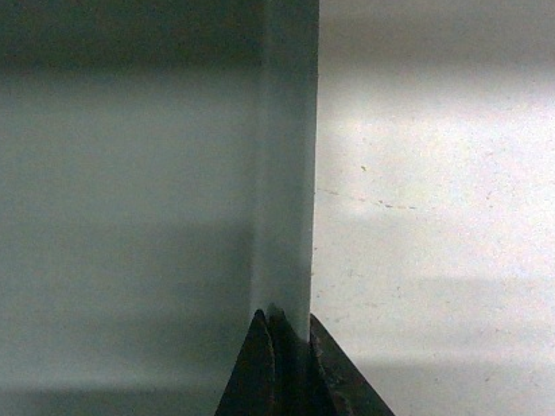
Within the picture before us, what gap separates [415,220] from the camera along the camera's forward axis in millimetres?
114

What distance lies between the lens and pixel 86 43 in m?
0.112

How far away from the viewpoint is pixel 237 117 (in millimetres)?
112

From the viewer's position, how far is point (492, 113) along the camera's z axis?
0.121m

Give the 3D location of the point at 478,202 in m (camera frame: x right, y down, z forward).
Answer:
(0.042, -0.001, 0.117)

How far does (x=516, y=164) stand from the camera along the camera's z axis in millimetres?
120

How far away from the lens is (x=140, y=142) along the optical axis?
110 mm

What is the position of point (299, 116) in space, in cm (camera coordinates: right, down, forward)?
(0.4, -1.9, 11.4)

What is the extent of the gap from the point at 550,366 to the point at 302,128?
0.069 metres

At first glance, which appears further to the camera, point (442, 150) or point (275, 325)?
point (442, 150)

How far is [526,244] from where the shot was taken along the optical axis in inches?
4.58

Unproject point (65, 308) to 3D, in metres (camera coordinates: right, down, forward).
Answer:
(-0.042, 0.020, 0.103)

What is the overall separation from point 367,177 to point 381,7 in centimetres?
3.9

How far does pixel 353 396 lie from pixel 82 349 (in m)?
0.055

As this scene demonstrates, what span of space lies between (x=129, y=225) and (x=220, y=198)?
0.062 feet

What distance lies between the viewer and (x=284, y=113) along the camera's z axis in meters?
0.114

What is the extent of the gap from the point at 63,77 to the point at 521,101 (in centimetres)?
9.9

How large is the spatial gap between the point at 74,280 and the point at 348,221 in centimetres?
5.6

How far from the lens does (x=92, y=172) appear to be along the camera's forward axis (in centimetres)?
10.8
